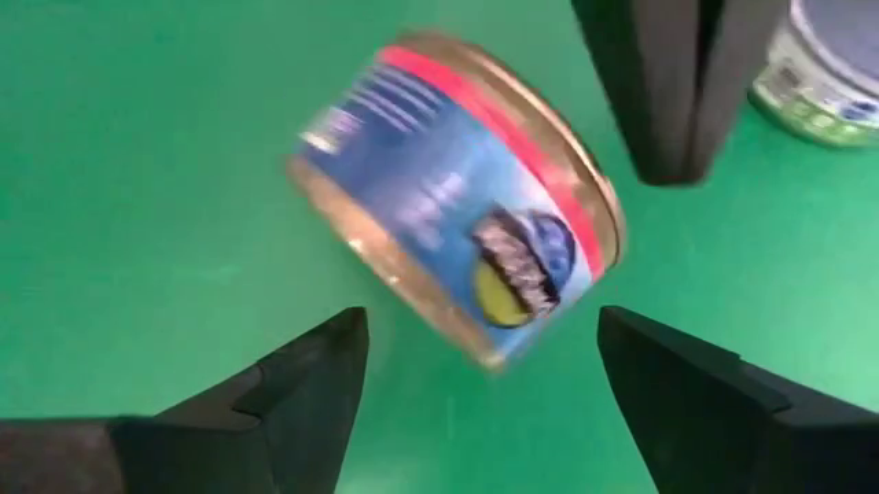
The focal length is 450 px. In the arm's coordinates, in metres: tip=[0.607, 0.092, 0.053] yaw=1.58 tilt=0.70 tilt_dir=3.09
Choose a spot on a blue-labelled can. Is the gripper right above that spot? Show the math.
Blue-labelled can: pixel (453, 206)
Spot straight below the gripper: (489, 324)
Error right in the picture ≈ -0.011 m
Error up in the picture ≈ 0.013 m
Picture right, in the arm's axes = (cos(yaw), sin(yaw)) = (cos(1.58), sin(1.58)) = (-0.009, 1.000)
Picture up, in the arm's axes = (-sin(yaw), cos(yaw)) = (-1.000, -0.009)
Move = error right · picture right + error up · picture up = -0.011 · (-0.009, 1.000) + 0.013 · (-1.000, -0.009) = (-0.013, -0.011) m
New position = tip + move = (0.607, 0.092) + (-0.013, -0.011) = (0.594, 0.081) m
Distance to move = √((-0.013)² + (-0.011)²) = 0.017 m
Lined up (within 0.02 m)? 0.017 < 0.02, so yes
